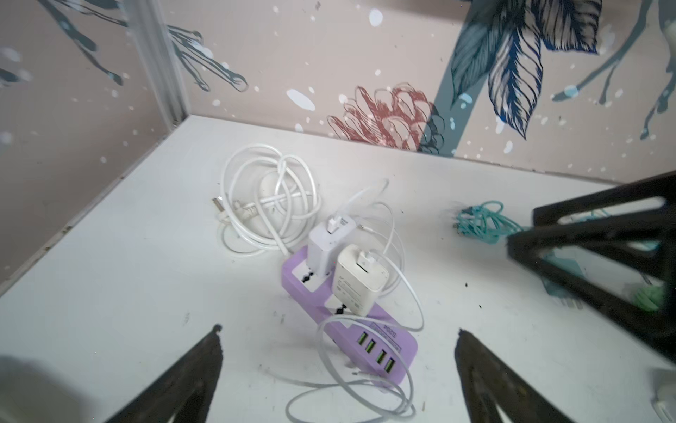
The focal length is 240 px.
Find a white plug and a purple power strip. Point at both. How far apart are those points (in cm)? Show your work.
White plug: at (357, 284), depth: about 20.9 cm
Purple power strip: at (313, 293), depth: about 25.3 cm
Difference in the image plane: about 4.9 cm
Depth difference = 25.3 - 20.9 = 4.4 cm
Distance = sqrt(difference in the image plane^2 + depth difference^2) = sqrt(4.9^2 + 4.4^2) = 6.6 cm
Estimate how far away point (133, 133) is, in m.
0.447
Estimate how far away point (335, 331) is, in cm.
23.7
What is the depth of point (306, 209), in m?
0.367
